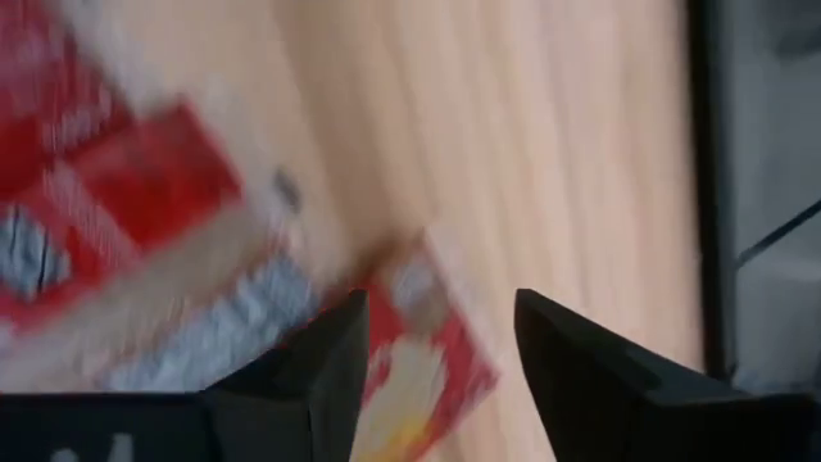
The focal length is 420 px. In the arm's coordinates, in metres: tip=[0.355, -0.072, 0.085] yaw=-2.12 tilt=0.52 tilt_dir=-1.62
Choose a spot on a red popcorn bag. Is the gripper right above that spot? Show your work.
Red popcorn bag: at (431, 371)
Where the gripper would land: (339, 251)
Error right in the picture ≈ 0.044 m
Error up in the picture ≈ -0.064 m
Picture right, in the arm's axes = (cos(yaw), sin(yaw)) = (cos(-2.12), sin(-2.12)) = (-0.522, -0.853)
Picture up, in the arm's axes = (-sin(yaw), cos(yaw)) = (0.853, -0.522)
Move = error right · picture right + error up · picture up = 0.044 · (-0.522, -0.853) + (-0.064) · (0.853, -0.522) = (-0.078, -0.004) m
New position = tip + move = (0.355, -0.072) + (-0.078, -0.004) = (0.277, -0.076) m
Distance to move = √((-0.078)² + (-0.004)²) = 0.078 m
Lined up (within 0.02 m)? 0.078 ≥ 0.02, so no
